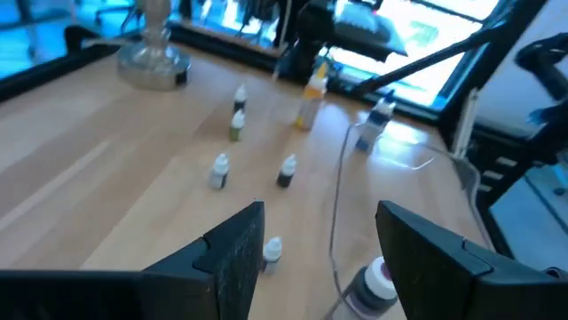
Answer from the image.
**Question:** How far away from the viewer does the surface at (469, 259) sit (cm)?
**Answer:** I'd say 6.1cm.

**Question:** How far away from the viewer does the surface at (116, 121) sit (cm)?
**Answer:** I'd say 41.5cm.

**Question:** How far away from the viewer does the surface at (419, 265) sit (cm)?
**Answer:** I'd say 7.5cm.

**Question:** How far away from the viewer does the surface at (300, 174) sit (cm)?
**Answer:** I'd say 42.9cm.

